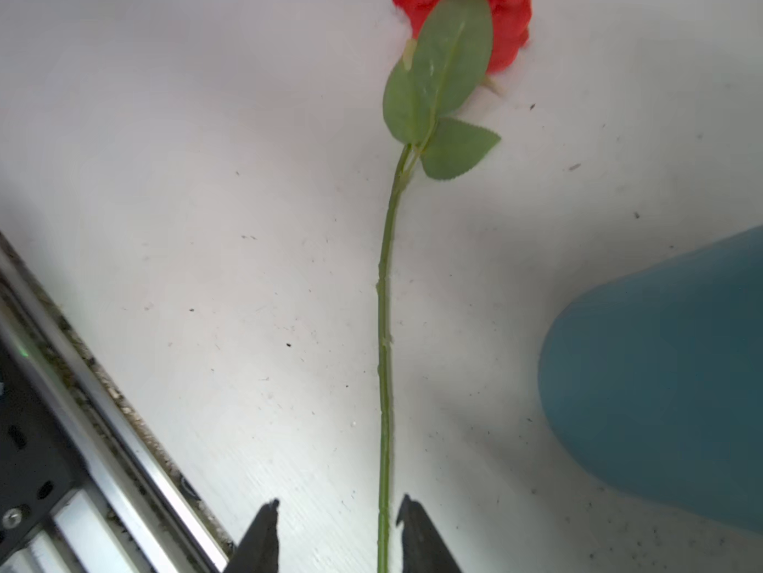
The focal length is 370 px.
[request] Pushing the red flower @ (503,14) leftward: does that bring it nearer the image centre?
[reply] yes
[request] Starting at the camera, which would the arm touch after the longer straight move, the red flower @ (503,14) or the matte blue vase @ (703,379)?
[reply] the red flower
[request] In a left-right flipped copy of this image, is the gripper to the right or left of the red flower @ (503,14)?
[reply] right
